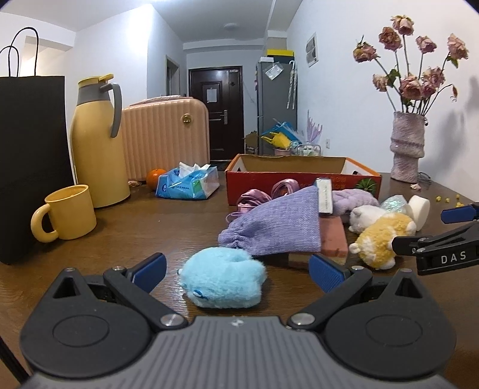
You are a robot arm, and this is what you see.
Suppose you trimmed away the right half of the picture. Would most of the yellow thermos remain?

yes

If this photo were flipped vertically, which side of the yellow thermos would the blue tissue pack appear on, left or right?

right

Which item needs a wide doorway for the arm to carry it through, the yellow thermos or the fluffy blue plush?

the yellow thermos

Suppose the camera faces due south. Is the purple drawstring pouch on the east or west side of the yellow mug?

west

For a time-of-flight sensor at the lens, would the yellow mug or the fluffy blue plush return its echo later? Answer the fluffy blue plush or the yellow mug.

the yellow mug

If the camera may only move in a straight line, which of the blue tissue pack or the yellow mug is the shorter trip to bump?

the yellow mug

